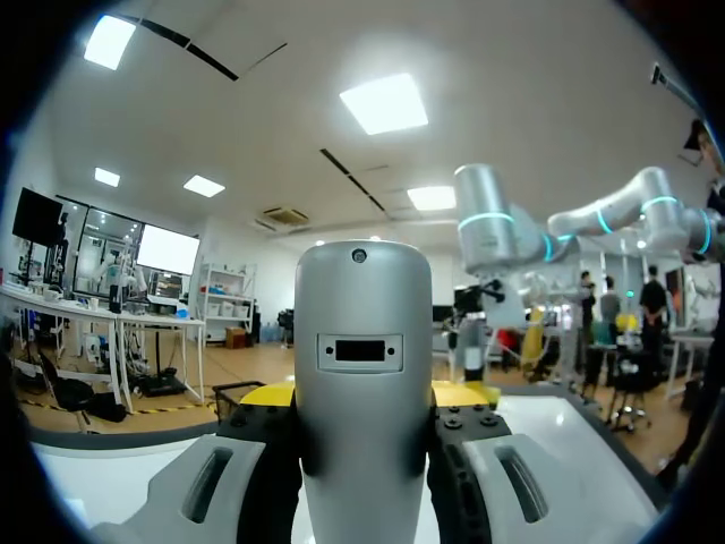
A string stretched from the spot at 263,142 to the spot at 566,292 would measure 3.25 m.
The camera sees the spot at 566,292 at a depth of 1.38 m.
Along the optical axis, the spot at 261,142 is offset behind the spot at 181,397 by 0.67 m.
From the look of it, the spot at 538,377 is 2.75 m from the camera.
The spot at 263,142 sits 2.16 m from the camera.
The estimated depth of the spot at 500,136 from the camera is 1.80 m.
The spot at 292,96 sits 1.57 m from the camera.
